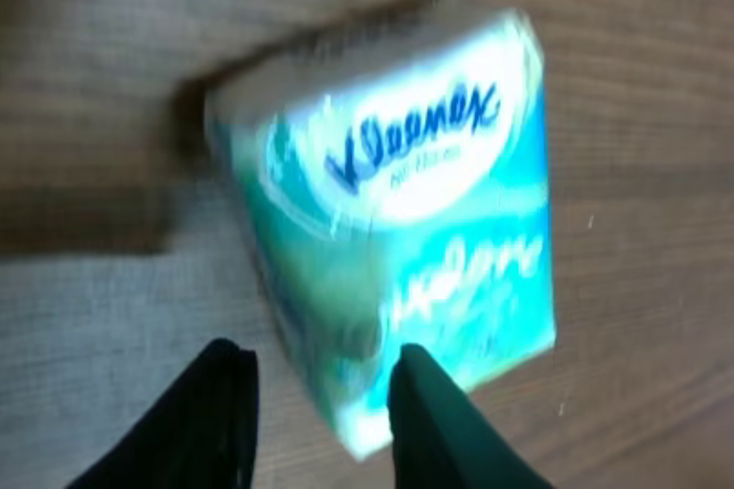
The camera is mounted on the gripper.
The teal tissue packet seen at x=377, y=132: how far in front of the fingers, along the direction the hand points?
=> 0.7 cm.
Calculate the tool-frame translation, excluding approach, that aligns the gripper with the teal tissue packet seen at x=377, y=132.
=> 1.0 cm right / 3.9 cm up.
